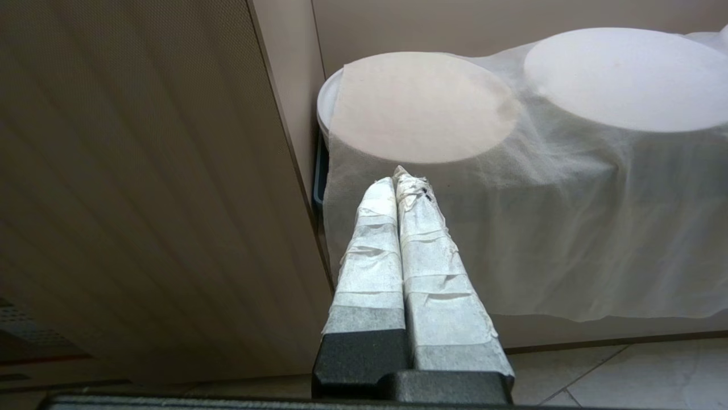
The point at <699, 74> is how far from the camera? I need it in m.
0.43 m from the camera.
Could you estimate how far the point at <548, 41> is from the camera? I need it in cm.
Around 50 cm.
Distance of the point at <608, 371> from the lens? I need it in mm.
It's about 670 mm away.
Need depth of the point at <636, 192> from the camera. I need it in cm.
Somewhere near 40 cm.
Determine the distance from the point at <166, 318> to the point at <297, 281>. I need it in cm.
I get 21 cm.
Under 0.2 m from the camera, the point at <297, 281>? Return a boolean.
False
